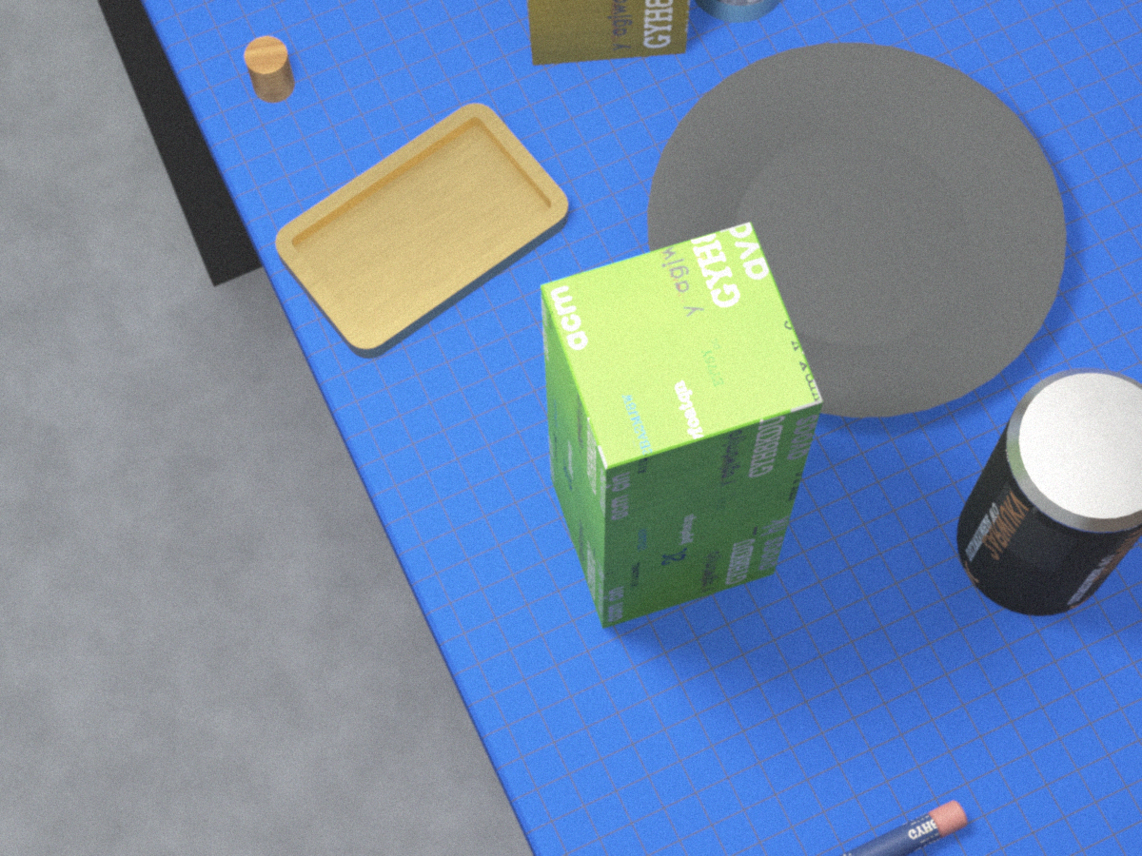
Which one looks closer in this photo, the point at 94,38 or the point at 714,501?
the point at 714,501

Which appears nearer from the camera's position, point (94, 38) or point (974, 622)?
point (974, 622)

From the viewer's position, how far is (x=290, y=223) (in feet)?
3.043

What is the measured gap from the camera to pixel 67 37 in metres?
2.017

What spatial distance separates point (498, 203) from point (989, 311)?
22.6 cm

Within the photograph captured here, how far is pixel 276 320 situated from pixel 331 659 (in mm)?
330

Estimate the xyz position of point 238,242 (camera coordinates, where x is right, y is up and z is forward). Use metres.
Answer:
(-0.301, 0.168, 1.864)

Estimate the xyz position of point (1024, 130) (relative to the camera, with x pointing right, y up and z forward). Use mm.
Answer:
(205, 135, 933)

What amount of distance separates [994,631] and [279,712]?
101.4cm

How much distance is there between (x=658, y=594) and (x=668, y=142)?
0.707 ft

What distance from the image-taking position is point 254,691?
1.780 metres

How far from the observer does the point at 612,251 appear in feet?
3.063

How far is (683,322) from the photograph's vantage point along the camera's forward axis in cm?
70.2

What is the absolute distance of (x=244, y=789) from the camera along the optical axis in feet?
5.741

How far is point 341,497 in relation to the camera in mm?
1843

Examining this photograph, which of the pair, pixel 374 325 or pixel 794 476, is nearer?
pixel 794 476

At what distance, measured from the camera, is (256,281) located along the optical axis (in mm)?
1921
